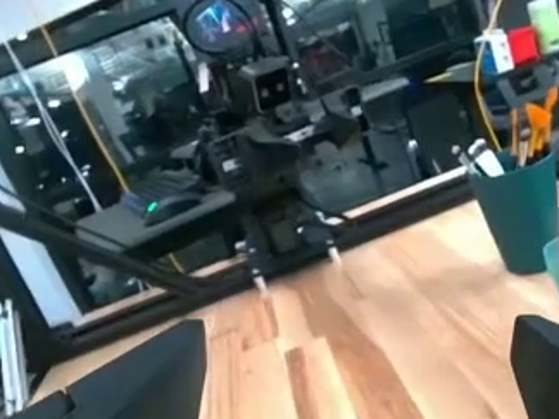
Left/right offset of the dark cup with respect to the end effector?

167 mm right

how far do I still have to push forward to be even with the dark cup

380 mm

